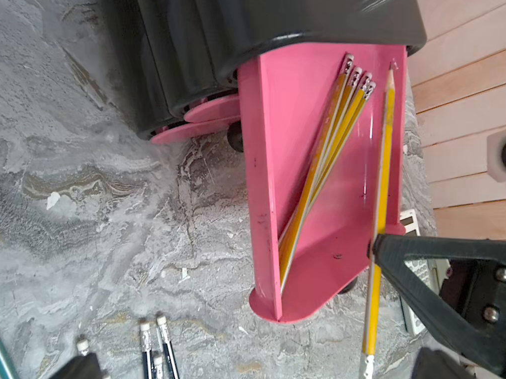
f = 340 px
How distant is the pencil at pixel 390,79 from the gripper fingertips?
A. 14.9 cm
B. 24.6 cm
B
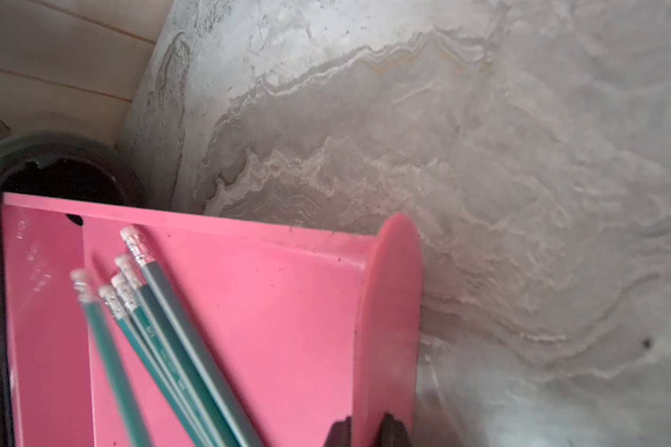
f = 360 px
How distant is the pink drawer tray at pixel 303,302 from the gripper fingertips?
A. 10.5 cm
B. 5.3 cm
B
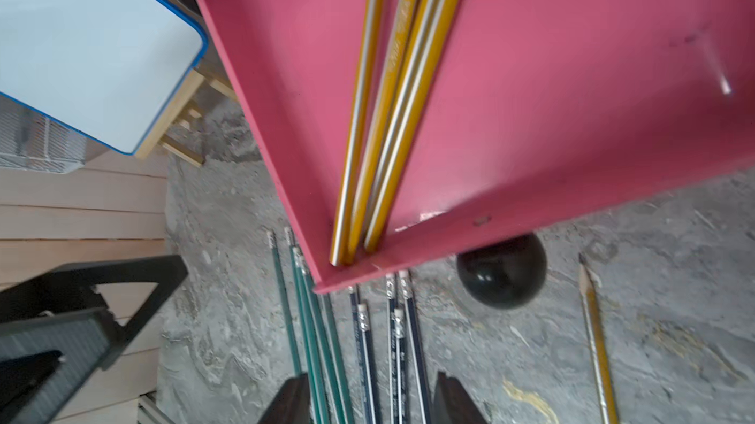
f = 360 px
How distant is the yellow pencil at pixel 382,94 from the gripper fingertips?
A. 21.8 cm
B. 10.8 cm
B
